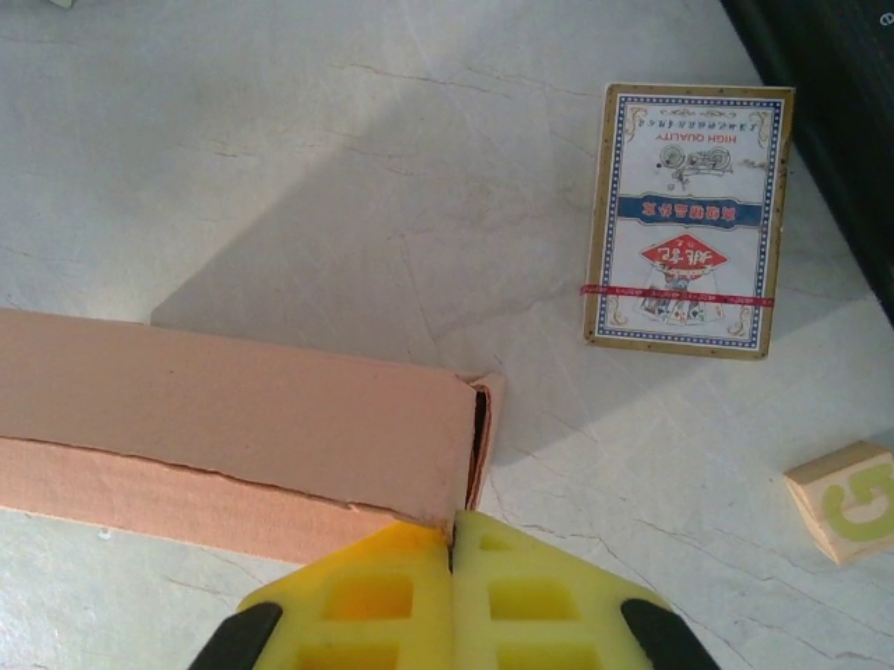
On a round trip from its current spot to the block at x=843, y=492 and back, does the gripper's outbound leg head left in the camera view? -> No.
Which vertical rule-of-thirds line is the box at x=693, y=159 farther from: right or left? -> Left.
